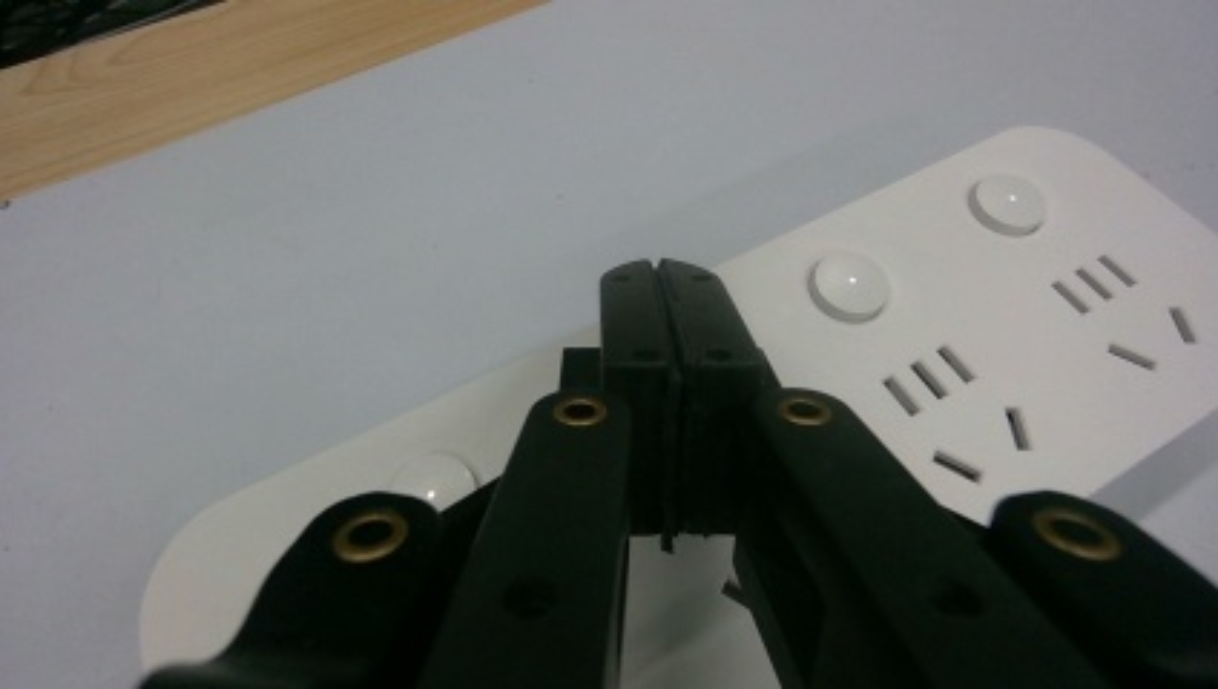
<question>The round white button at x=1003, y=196 remains still. In the picture, must the power strip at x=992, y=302 travel down or up to get to it?
A: down
B: up</question>
<answer>B: up</answer>
<question>select left or right: which way must the round white button move to be horizontally centred in the image?
A: left
B: right</question>
<answer>A: left</answer>
